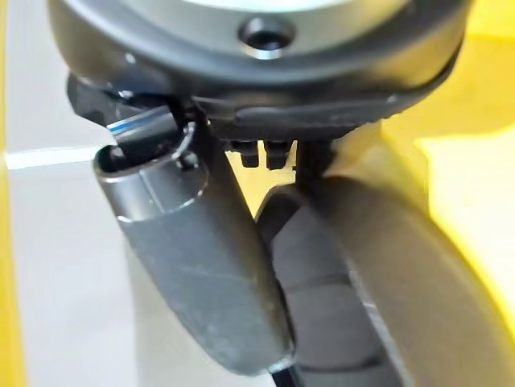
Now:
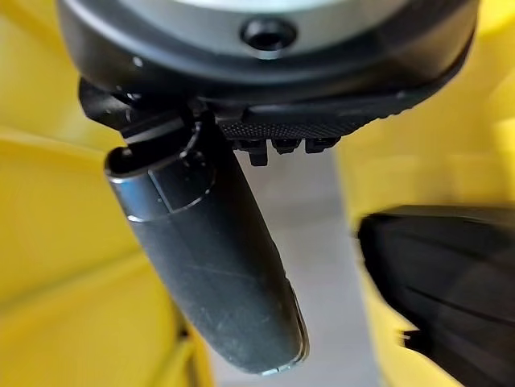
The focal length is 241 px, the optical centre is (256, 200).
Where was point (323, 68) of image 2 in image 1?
on the gripper
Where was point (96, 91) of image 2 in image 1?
on the gripper
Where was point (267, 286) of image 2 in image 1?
on the gripper
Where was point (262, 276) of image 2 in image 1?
on the gripper
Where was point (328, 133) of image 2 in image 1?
on the gripper
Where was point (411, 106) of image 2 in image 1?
on the gripper
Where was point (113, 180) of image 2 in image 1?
on the gripper
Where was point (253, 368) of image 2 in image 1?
on the gripper
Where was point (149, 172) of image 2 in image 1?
on the gripper
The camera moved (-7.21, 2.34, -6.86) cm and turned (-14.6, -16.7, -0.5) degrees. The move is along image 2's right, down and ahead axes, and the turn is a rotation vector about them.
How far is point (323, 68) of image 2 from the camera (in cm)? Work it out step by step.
Same point in image 1: it moves with the camera, so can't triangulate
Depth ~ 4.7 cm
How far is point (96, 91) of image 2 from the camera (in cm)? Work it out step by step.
Same point in image 1: it moves with the camera, so can't triangulate
Depth ~ 6.0 cm
